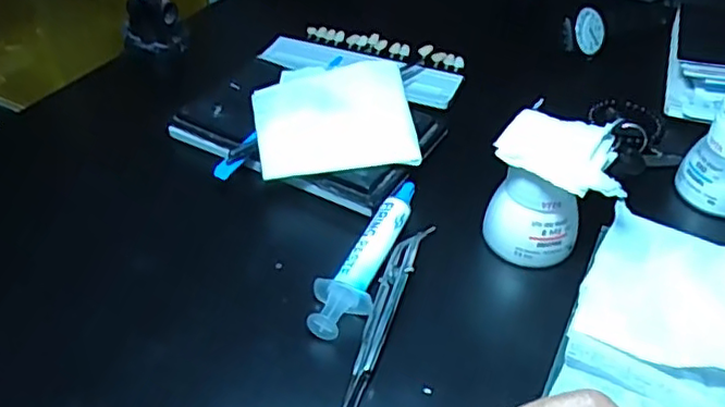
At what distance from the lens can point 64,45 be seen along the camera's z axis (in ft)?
2.01

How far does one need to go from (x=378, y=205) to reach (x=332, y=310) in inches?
3.13

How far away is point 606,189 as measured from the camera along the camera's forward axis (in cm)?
31.7

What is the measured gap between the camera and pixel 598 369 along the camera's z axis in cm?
29.2

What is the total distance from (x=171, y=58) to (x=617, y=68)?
1.127 feet

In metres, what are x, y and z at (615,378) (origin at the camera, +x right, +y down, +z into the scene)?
(0.108, 0.074, 0.289)

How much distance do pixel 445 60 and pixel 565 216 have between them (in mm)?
201

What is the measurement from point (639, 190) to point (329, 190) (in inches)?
7.59

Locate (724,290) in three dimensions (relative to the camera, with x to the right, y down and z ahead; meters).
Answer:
(0.173, 0.041, 0.324)

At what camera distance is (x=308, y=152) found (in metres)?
0.40

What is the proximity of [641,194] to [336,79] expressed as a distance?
0.675ft

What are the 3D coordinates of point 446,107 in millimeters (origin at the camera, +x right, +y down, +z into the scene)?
(58, -66, 465)

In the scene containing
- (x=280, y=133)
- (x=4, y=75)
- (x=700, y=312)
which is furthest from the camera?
(x=4, y=75)

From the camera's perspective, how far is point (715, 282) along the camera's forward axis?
1.077 feet

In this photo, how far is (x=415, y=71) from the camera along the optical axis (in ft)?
1.59

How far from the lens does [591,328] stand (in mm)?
308

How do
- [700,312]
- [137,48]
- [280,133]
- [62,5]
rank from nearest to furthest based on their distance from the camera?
[700,312] → [280,133] → [137,48] → [62,5]

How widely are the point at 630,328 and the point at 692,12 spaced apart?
0.36m

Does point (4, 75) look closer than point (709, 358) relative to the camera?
No

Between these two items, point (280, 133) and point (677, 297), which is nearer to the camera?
point (677, 297)

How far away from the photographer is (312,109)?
422mm

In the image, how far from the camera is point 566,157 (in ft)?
1.07
